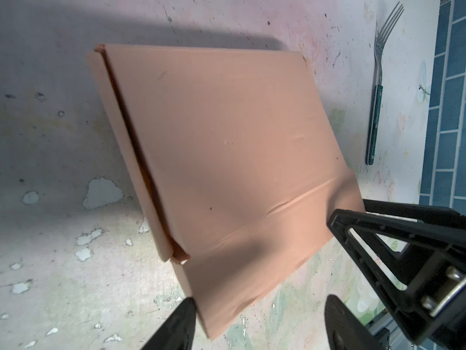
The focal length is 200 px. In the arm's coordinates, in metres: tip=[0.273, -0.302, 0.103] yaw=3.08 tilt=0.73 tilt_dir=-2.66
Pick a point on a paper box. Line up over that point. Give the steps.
Paper box: pixel (242, 178)
Spot straight below the gripper: (242, 291)
Offset right in the picture: about 0.010 m
Offset up in the picture: about 0.055 m
Picture right, in the arm's axes = (cos(yaw), sin(yaw)) = (cos(3.08), sin(3.08)) = (-0.998, 0.062)
Picture up, in the arm's axes = (-sin(yaw), cos(yaw)) = (-0.062, -0.998)
Move = offset right * picture right + offset up * picture up = 0.010 * (-0.998, 0.062) + 0.055 * (-0.062, -0.998) = (-0.013, -0.054) m
New position = tip + move = (0.273, -0.302) + (-0.013, -0.054) = (0.260, -0.356) m
Length of the move = sqrt((-0.013)^2 + (-0.054)^2) = 0.056 m
Lined up already (within 0.02 m)? 0.056 >= 0.02, so no
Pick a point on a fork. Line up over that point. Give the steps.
Fork: pixel (382, 34)
Spot straight below the gripper: (242, 291)
Offset right in the picture: about 0.307 m
Offset up in the picture: about 0.255 m
Picture right, in the arm's axes = (cos(yaw), sin(yaw)) = (cos(3.08), sin(3.08)) = (-0.998, 0.062)
Picture up, in the arm's axes = (-sin(yaw), cos(yaw)) = (-0.062, -0.998)
Move = offset right * picture right + offset up * picture up = 0.307 * (-0.998, 0.062) + 0.255 * (-0.062, -0.998) = (-0.322, -0.235) m
New position = tip + move = (0.273, -0.302) + (-0.322, -0.235) = (-0.049, -0.537) m
Length of the move = sqrt((-0.322)^2 + (-0.235)^2) = 0.399 m
Lined up already (within 0.02 m)? 0.399 >= 0.02, so no
